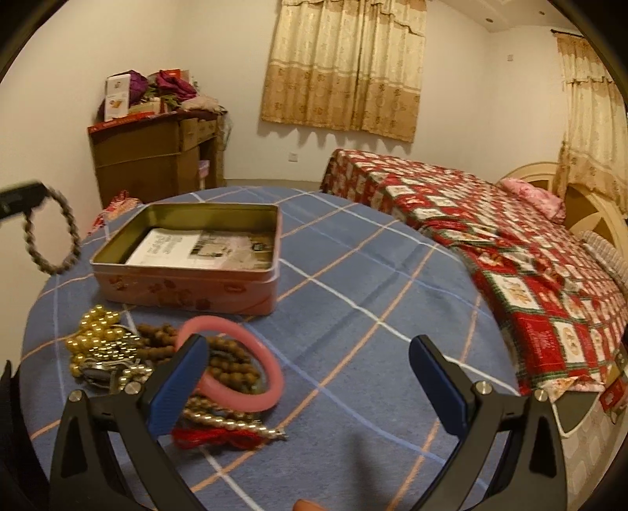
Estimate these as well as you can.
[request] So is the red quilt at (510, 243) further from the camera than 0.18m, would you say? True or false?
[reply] True
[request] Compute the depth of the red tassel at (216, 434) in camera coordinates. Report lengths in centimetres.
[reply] Somewhere near 10cm.
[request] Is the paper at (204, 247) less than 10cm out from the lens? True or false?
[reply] False
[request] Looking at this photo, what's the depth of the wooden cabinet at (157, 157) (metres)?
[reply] The camera is 0.95m from the wooden cabinet at (157, 157).
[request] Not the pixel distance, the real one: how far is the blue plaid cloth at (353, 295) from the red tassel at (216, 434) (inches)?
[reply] I'd say 7in.
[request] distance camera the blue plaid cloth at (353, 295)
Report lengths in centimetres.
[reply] It's roughly 25cm from the lens.
